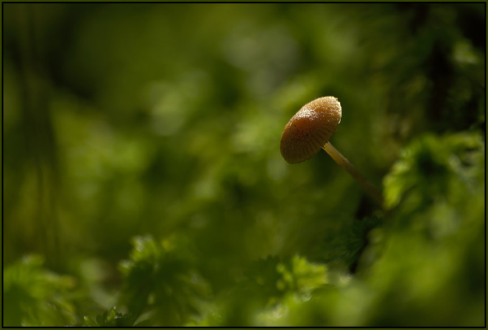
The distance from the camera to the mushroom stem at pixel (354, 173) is 7.3 centimetres.
